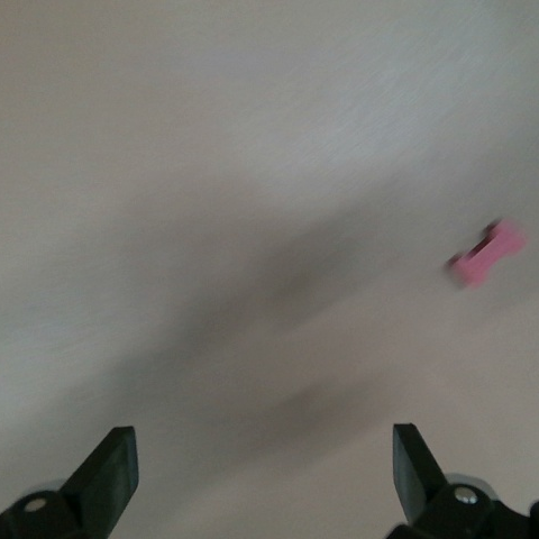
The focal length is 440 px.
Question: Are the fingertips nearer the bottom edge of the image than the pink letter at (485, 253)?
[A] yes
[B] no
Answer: A

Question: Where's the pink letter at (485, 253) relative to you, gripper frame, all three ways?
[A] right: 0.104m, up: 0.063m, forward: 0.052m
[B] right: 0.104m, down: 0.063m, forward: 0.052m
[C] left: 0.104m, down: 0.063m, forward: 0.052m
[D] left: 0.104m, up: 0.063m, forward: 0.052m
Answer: A

